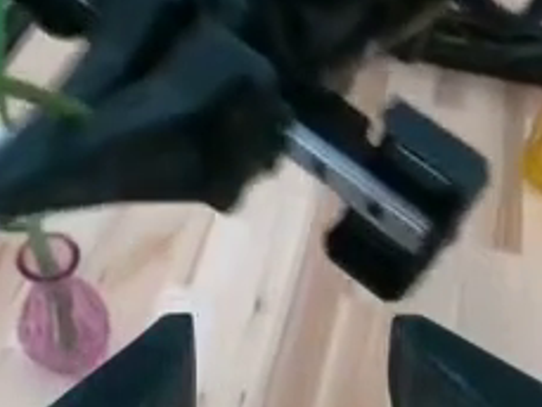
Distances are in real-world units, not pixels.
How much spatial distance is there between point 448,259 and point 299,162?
1.343 feet

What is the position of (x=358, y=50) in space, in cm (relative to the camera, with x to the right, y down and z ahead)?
(2.8, -4.9, 25.0)

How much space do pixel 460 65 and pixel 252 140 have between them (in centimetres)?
59.1

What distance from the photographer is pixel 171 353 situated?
0.296 feet

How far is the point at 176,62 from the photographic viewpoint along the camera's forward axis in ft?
0.69

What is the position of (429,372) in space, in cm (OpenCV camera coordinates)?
(1.8, 2.0, 9.0)

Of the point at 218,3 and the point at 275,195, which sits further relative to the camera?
the point at 275,195

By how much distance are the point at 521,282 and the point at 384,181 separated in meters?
0.43

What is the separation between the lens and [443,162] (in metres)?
0.20

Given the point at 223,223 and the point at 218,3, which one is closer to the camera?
the point at 218,3

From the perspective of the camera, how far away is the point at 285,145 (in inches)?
8.93

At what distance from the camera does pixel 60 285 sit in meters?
0.45

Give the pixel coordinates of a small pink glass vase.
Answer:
(57,308)

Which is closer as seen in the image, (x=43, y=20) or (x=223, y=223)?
(x=43, y=20)

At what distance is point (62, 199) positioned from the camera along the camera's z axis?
19.9 cm

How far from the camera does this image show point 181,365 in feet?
0.29

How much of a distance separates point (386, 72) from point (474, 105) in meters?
0.09

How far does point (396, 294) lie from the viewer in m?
0.23
